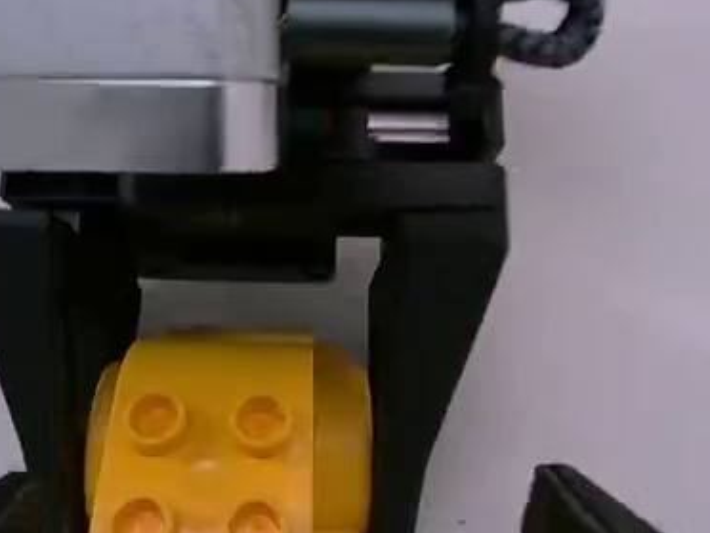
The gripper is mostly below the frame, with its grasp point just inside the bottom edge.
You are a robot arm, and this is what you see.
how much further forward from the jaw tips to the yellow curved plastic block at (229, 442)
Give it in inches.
The forward distance from the fingertips along the tool axis to the yellow curved plastic block at (229, 442) is 0.7 in.
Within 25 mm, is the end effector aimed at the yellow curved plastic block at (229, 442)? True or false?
true
